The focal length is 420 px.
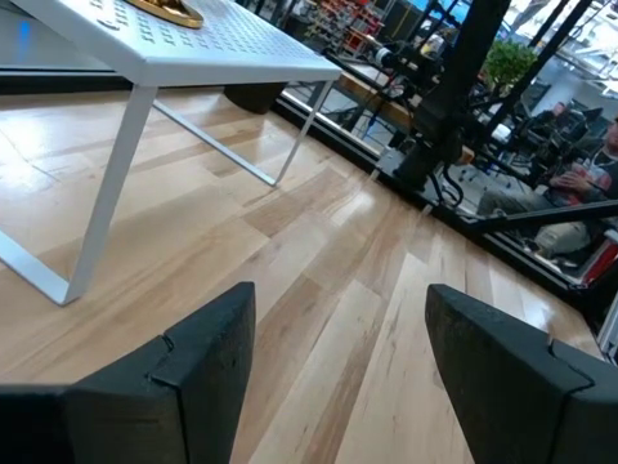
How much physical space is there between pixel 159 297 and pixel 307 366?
0.387 ft

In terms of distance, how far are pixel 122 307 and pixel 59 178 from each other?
14.7cm

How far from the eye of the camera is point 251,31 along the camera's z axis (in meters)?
0.384

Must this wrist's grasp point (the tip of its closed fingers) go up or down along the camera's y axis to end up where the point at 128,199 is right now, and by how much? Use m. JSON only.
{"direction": "up", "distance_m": 0.049}

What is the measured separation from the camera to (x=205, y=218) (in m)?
0.397

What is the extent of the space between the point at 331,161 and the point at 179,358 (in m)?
0.682

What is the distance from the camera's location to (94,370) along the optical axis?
228 mm

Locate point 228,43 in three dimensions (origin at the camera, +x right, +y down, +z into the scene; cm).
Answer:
(-5.6, -13.2, 29.0)

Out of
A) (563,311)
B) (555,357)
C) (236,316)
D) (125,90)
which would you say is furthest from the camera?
(563,311)

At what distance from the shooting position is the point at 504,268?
768 mm

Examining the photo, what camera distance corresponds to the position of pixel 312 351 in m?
0.322

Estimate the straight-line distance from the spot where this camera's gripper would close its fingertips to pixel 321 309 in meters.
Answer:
0.265

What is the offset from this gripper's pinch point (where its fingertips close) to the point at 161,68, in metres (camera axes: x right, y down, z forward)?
(-0.076, -0.095, 0.081)

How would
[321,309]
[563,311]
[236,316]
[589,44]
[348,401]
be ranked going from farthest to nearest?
[589,44], [563,311], [321,309], [348,401], [236,316]

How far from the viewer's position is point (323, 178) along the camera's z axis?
0.637 meters

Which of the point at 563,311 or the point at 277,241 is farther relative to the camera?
the point at 563,311

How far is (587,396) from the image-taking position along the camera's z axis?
0.055 meters

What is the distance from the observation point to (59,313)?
245 millimetres

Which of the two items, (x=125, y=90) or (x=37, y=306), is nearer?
(x=37, y=306)

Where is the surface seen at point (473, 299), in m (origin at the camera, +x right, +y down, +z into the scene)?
(0.036, 0.015, 0.093)

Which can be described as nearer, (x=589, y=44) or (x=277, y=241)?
(x=277, y=241)

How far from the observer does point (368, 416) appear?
0.297 meters

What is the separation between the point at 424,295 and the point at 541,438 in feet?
1.438

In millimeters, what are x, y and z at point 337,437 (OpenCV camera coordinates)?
(19, 134, 270)

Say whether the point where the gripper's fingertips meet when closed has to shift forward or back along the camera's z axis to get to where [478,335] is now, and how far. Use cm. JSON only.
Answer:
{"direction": "back", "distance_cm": 3.1}

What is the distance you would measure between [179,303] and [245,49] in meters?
0.190

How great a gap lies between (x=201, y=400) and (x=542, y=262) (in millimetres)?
925
